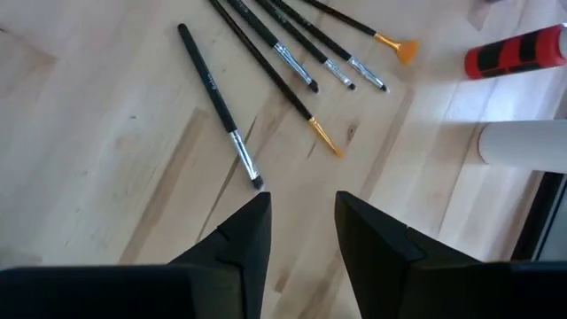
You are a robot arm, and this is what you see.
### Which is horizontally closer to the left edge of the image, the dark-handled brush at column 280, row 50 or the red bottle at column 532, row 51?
the dark-handled brush

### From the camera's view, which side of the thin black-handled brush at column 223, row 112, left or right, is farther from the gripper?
left

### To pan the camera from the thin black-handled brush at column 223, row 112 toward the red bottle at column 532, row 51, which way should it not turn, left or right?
left

